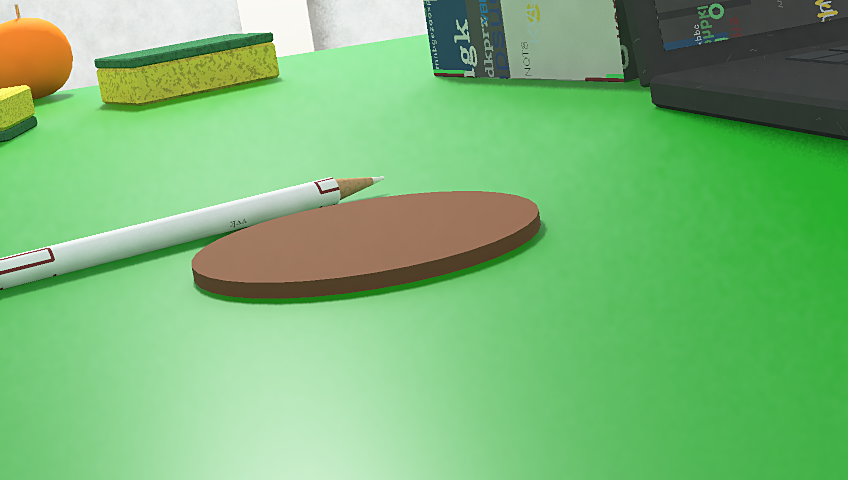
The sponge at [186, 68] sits 0.853 meters from the camera.
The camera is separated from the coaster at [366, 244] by 0.353 meters.
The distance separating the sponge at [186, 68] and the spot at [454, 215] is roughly 0.516 meters.
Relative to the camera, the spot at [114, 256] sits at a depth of 0.396 meters.
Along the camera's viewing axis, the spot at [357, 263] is 0.334 meters out.
